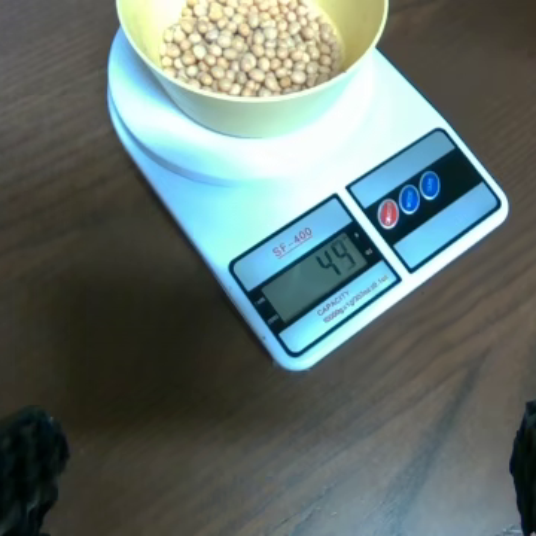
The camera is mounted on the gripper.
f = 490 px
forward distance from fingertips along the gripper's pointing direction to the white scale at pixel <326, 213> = 0.161 m.
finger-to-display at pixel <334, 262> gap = 0.149 m.
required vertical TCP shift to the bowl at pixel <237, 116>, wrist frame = 0.039 m up.
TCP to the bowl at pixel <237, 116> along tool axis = 0.146 m.
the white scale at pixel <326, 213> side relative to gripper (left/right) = Right.
